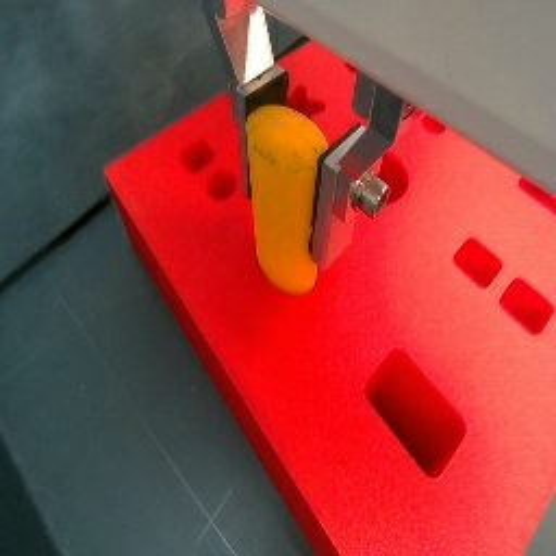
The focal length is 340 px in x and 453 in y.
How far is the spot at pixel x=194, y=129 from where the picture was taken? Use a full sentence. From the lens, the spot at pixel x=194, y=129 is about 8.4 in away.
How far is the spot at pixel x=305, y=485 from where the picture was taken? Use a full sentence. From the lens, the spot at pixel x=305, y=485 is about 4.8 in away.
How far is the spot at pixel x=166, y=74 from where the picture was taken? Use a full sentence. From the lens, the spot at pixel x=166, y=74 is about 10.7 in away.
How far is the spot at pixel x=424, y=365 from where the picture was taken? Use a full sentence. From the lens, the spot at pixel x=424, y=365 is about 5.6 in away.
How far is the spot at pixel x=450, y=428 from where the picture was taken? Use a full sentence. From the lens, the spot at pixel x=450, y=428 is about 5.5 in away.
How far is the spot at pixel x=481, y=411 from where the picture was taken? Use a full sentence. From the lens, the spot at pixel x=481, y=411 is about 5.2 in away.
